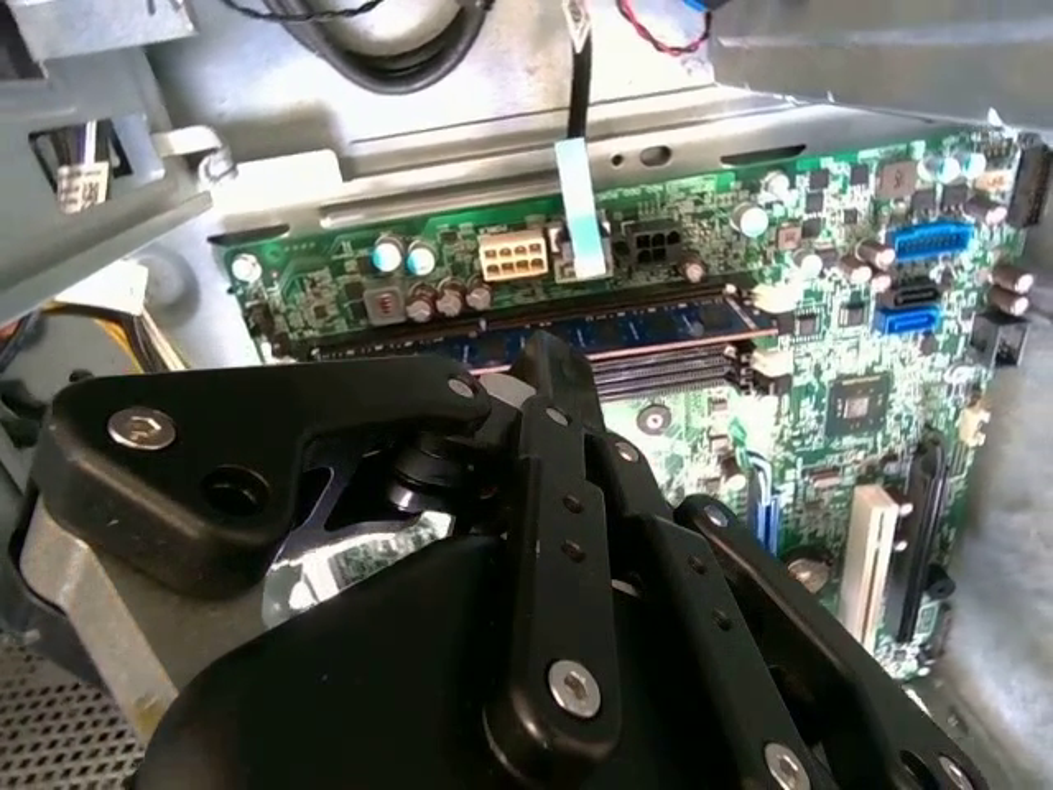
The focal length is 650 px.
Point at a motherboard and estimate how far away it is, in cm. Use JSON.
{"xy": [774, 357], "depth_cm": 19.7}
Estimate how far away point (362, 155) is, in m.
0.193
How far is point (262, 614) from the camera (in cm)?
7.0
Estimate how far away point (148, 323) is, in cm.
20.7
